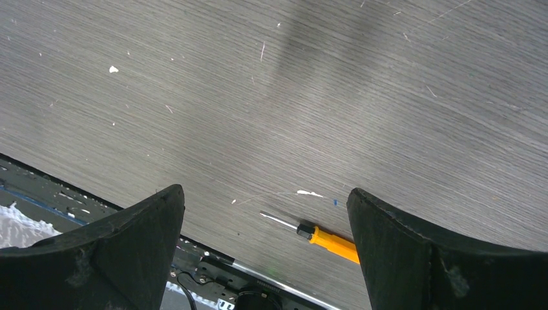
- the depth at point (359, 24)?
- 20.7 centimetres.
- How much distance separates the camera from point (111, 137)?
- Maybe 31.9 centimetres.
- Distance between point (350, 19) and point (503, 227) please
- They're about 24.3 centimetres apart.
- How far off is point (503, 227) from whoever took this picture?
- Point (503, 227) sits about 26.5 centimetres away.
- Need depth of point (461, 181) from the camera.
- I'd estimate 25.1 centimetres.
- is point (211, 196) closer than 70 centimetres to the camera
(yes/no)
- yes
